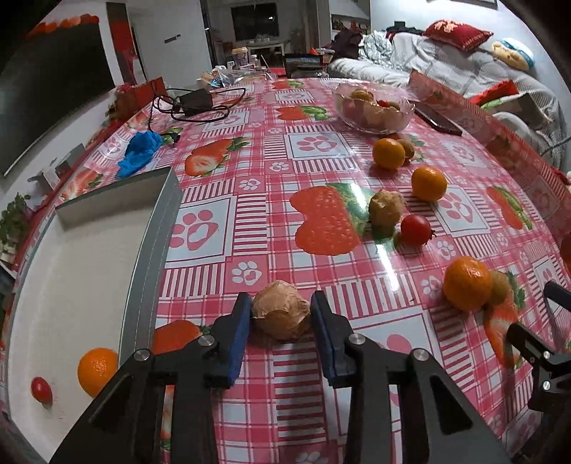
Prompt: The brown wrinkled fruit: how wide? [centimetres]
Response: The brown wrinkled fruit has a width of 3.2 centimeters.

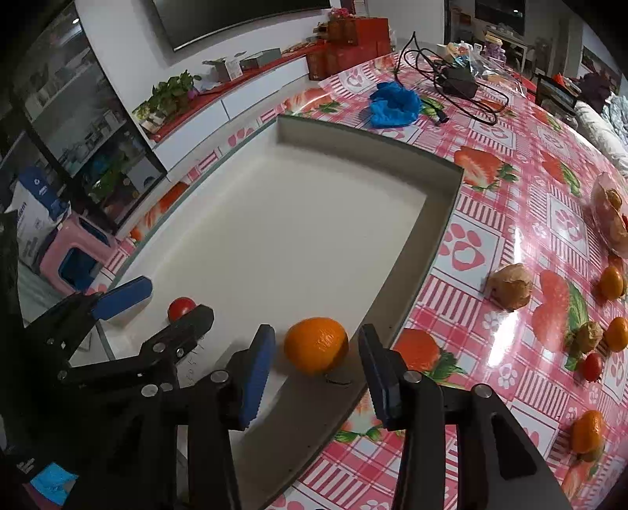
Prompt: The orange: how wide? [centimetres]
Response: The orange has a width of 3.5 centimeters.

